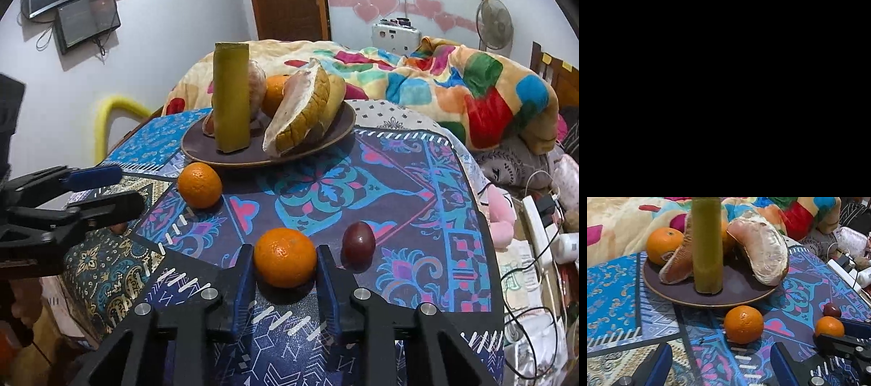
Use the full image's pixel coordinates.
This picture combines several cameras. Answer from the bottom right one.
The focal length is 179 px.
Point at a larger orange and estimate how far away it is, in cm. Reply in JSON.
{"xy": [744, 324], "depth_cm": 15.1}
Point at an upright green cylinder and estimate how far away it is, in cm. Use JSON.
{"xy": [707, 243], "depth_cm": 17.9}
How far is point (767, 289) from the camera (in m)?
0.20
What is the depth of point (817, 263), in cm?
29.0
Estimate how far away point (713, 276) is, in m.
0.20
